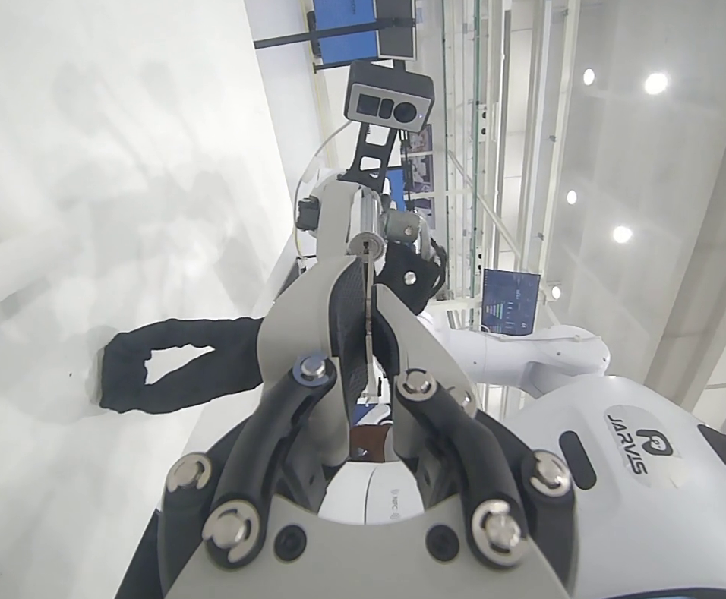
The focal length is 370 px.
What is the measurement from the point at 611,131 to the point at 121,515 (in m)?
5.202

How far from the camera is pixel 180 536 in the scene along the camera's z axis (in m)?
0.065

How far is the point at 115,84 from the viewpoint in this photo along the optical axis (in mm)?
280

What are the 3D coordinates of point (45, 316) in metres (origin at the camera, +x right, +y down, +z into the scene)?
(-0.197, 0.011, 0.216)

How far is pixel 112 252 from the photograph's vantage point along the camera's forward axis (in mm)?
274

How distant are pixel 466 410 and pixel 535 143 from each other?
540.5 cm

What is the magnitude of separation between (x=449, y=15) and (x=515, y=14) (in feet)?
2.694

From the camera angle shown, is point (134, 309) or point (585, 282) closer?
point (134, 309)

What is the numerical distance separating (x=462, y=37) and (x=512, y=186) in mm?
2114

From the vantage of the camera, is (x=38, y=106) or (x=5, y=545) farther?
(x=38, y=106)

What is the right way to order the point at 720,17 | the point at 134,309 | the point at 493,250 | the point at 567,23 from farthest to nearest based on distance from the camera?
the point at 493,250 → the point at 567,23 → the point at 720,17 → the point at 134,309

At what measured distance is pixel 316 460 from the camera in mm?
94

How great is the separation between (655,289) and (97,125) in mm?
4990

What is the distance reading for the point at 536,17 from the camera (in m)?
4.000

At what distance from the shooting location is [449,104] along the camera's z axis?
15.584 feet

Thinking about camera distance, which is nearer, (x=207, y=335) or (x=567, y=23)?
(x=207, y=335)

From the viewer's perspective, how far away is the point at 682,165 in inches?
131.62

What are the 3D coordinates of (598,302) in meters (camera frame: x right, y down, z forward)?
(3.048, 0.040, 4.657)

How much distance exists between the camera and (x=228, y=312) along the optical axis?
17.79 inches

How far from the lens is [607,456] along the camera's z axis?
376 mm

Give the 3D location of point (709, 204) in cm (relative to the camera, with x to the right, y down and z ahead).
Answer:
(325.5, -88.4, 321.1)

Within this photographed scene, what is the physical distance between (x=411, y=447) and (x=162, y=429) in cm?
30.8

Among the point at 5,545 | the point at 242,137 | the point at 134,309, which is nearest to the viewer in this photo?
the point at 5,545
